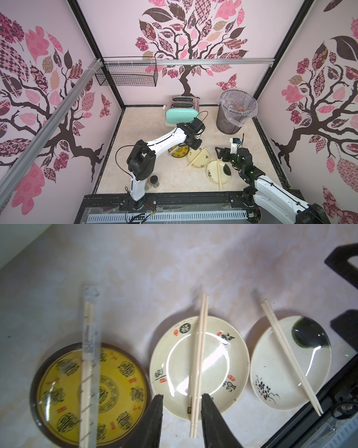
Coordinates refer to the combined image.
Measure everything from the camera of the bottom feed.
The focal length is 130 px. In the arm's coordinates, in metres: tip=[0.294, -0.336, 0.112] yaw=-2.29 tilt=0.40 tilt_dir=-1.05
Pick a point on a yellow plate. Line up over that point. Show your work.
Yellow plate: at (128, 391)
Going straight down, the gripper lands at: (172, 360)
Offset right in the picture ~ -0.067 m
Offset up in the picture ~ -0.042 m
Picture right, in the arm's axes = (cos(yaw), sin(yaw)) = (cos(-2.29), sin(-2.29)) = (-0.659, -0.752)
Picture up, in the arm's axes = (-sin(yaw), cos(yaw)) = (0.752, -0.659)
Move = offset right * picture right + offset up * picture up = -0.067 * (-0.659, -0.752) + (-0.042) * (0.752, -0.659) = (0.013, 0.078) m
Goal = tip + move = (0.294, -0.336) + (0.013, 0.078) = (0.307, -0.258) m
Length of the move = sqrt(0.013**2 + 0.078**2) = 0.079 m
Lined up before the move (within 0.02 m)? 0.079 >= 0.02, so no
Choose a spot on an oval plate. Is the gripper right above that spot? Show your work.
Oval plate: at (278, 375)
Going straight down, the gripper lands at: (172, 360)
Offset right in the picture ~ 0.188 m
Offset up in the picture ~ -0.036 m
Picture right, in the arm's axes = (cos(yaw), sin(yaw)) = (cos(-2.29), sin(-2.29)) = (-0.659, -0.752)
Picture up, in the arm's axes = (-sin(yaw), cos(yaw)) = (0.752, -0.659)
Move = offset right * picture right + offset up * picture up = 0.188 * (-0.659, -0.752) + (-0.036) * (0.752, -0.659) = (-0.151, -0.118) m
Goal = tip + move = (0.294, -0.336) + (-0.151, -0.118) = (0.143, -0.454) m
Length of the move = sqrt((-0.151)**2 + (-0.118)**2) = 0.192 m
Lined up (within 0.02 m)? 0.192 >= 0.02, so no
